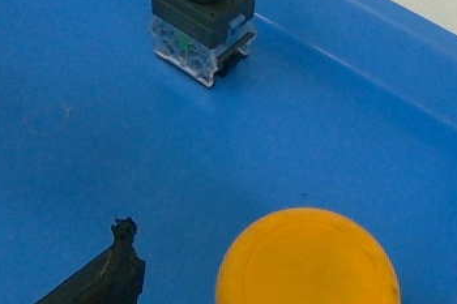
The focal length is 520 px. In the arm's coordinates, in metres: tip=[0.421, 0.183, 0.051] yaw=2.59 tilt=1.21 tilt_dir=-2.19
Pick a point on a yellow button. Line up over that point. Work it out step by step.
Yellow button: pixel (308, 300)
Going straight down, the gripper lands at: (346, 272)
Offset right in the picture ≈ -0.007 m
Offset up in the picture ≈ -0.006 m
Picture right, in the arm's axes = (cos(yaw), sin(yaw)) = (cos(2.59), sin(2.59)) = (-0.852, 0.524)
Picture up, in the arm's axes = (-sin(yaw), cos(yaw)) = (-0.524, -0.852)
Move = offset right × picture right + offset up × picture up = -0.007 × (-0.852, 0.524) + (-0.006) × (-0.524, -0.852) = (0.009, 0.001) m
Target = tip + move = (0.421, 0.183) + (0.009, 0.001) = (0.430, 0.184) m
Distance to move = √(0.009² + 0.001²) = 0.009 m
Lined up before moving (within 0.02 m)? 0.009 < 0.02, so yes
